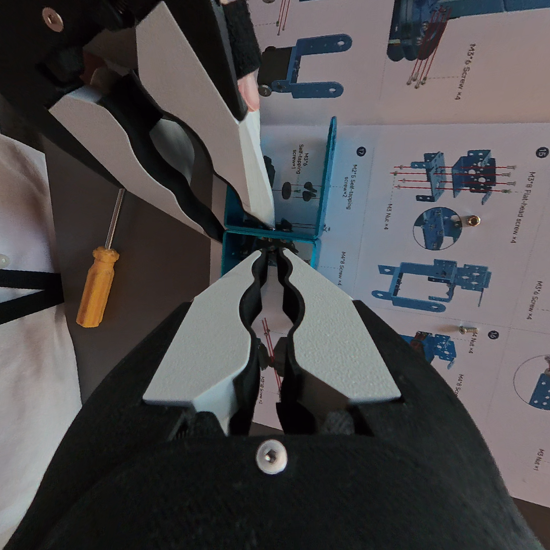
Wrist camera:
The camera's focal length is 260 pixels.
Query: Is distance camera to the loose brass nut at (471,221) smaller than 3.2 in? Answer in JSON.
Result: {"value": false}
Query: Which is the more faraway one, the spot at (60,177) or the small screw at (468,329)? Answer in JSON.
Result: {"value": "spot at (60,177)"}
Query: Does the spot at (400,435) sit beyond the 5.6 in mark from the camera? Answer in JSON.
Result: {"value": false}
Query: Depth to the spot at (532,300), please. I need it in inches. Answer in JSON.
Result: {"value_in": 5.6}
